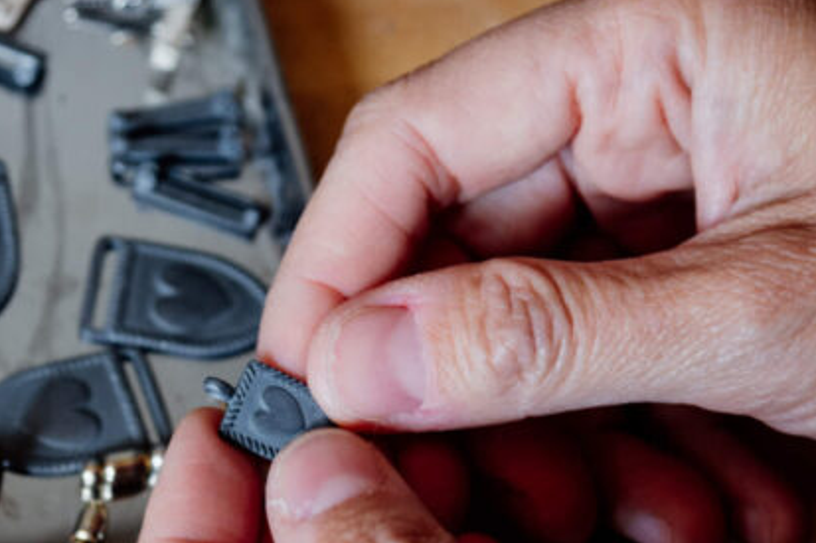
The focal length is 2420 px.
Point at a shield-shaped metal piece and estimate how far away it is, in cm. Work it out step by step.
Location: (168, 301)
Opposite edges: (87, 289), (259, 314)
Span in the image = √((259 − 87)² + (314 − 289)²) = 174 px
Physical span ≈ 2.3 cm
Depth = focal length × physical span / span in the image = 2420 × 2.3 / 174 = 32.0 cm
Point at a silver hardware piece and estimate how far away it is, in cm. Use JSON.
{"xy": [139, 4], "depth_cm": 34.7}
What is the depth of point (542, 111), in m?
0.305
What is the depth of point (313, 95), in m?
0.343
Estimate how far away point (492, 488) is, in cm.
30.3
